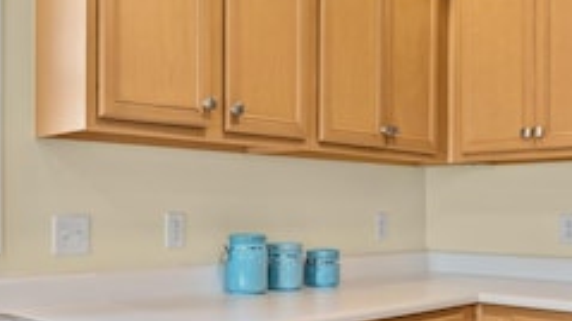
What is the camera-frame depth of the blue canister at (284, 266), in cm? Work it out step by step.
Edge pixels: (286, 241), (286, 291)
Actual size parallel to the image plane ~ 18.5 cm
Apparent size = 291 - 241 = 50 px
Focal length ~ 720 px
Distance from the camera = focal length * actual size / apparent size = 720 * 18.5 / 50 = 266.4 cm
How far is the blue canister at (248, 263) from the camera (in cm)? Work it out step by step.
Edge pixels: (245, 232), (245, 295)
Actual size parallel to the image plane ~ 22.5 cm
Apparent size = 295 - 232 = 63 px
Distance from the camera = focal length * actual size / apparent size = 720 * 22.5 / 63 = 257.1 cm
